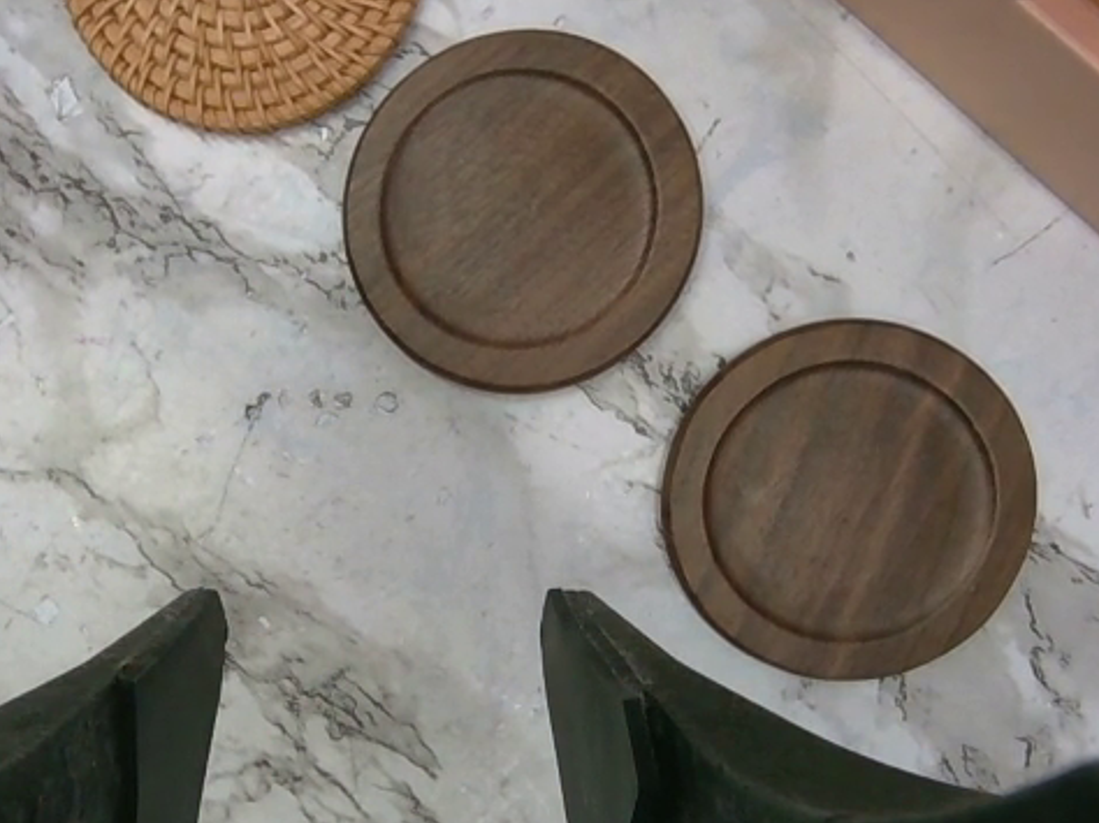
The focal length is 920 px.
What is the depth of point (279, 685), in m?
0.252
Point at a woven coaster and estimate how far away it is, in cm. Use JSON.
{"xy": [237, 31], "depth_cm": 23.5}
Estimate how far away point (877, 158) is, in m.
0.224
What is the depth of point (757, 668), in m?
0.237
